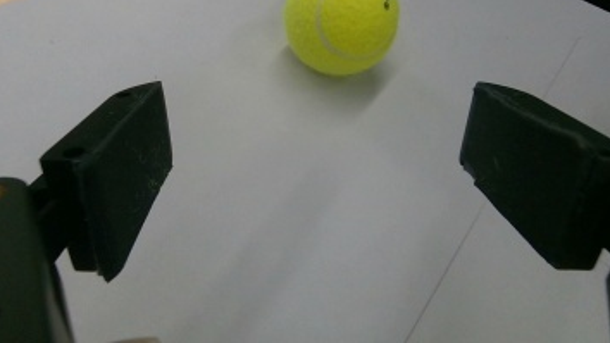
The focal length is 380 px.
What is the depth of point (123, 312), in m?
0.149
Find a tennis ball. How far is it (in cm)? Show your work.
Pixel: (342, 4)
Edges: (285, 17), (397, 17)
Apparent size = 397 - 285 = 112 px
Actual size ≈ 6.2 cm
Distance from the camera = focal length * actual size / apparent size = 380 * 6.2 / 112 = 21.0 cm
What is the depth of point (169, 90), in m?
0.217
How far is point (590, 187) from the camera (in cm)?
6.8
